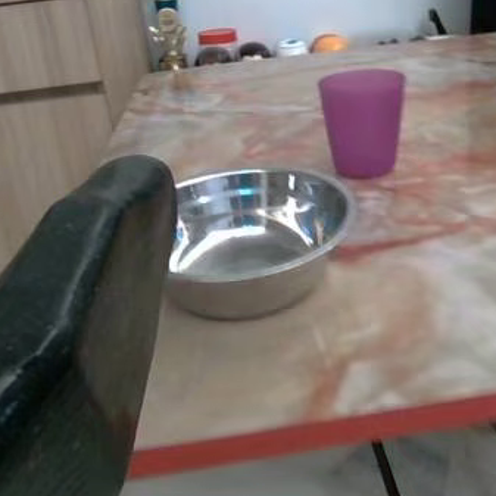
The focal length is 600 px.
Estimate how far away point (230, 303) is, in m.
0.325
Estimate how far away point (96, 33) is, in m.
1.011
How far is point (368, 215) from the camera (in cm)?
44.1
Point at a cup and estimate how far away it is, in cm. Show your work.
Location: (359, 119)
Edge pixels: (326, 123), (401, 123)
Size in the image = 401 - 326 = 75 px
Physical size ≈ 6.1 cm
Depth = focal length · physical size / size in the image = 600 · 6.1 / 75 = 48.8 cm
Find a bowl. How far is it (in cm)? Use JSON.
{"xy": [252, 237], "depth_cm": 40.5}
